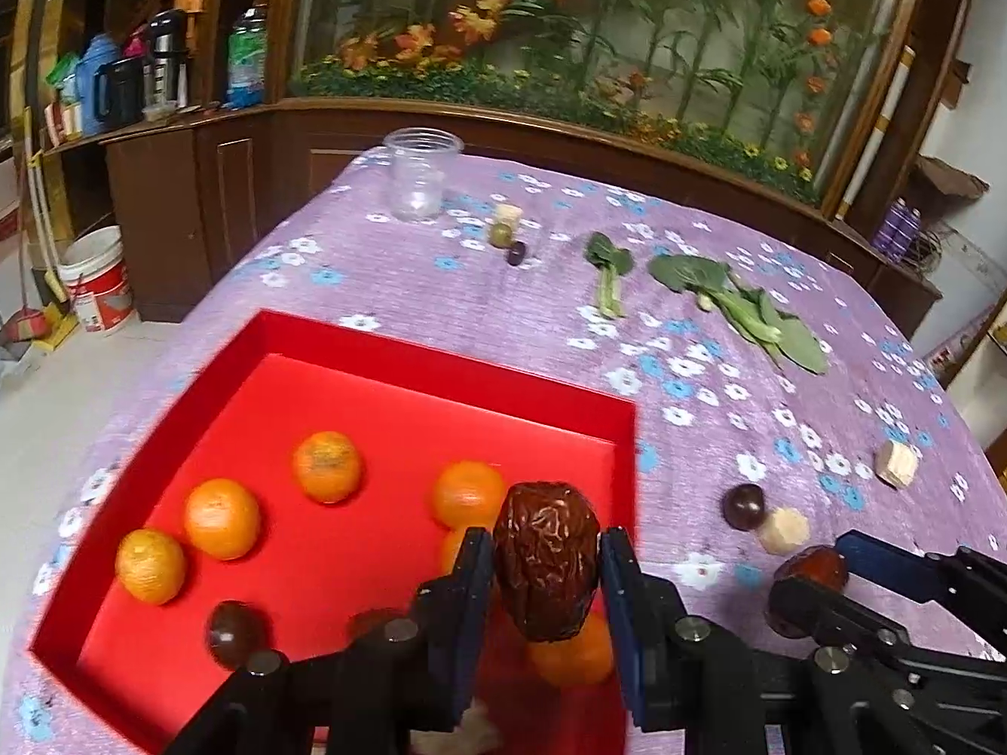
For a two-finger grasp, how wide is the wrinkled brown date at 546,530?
Approx. 2.6 cm.
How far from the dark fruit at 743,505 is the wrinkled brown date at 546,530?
Approx. 17.7 cm.
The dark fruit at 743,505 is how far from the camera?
Approx. 24.3 cm.
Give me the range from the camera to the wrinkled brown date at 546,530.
Approx. 10.7 cm.
